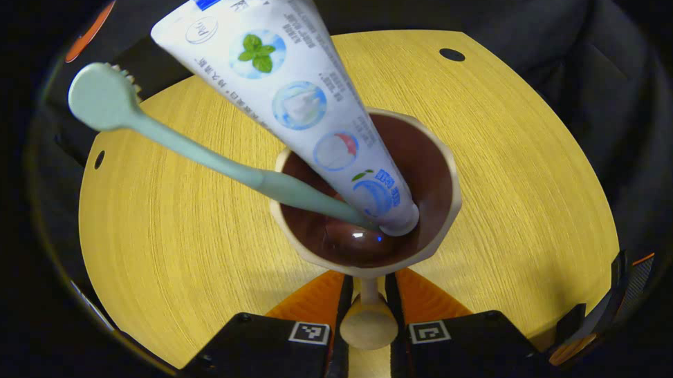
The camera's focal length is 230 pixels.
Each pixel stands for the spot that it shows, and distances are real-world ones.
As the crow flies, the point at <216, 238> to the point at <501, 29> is 72.4 centimetres.
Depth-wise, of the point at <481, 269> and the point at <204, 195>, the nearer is the point at <481, 269>.
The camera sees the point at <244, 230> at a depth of 23.7 centimetres.
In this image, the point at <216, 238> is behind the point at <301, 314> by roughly 15.5 centimetres.
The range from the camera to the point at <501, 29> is 27.1 centimetres.
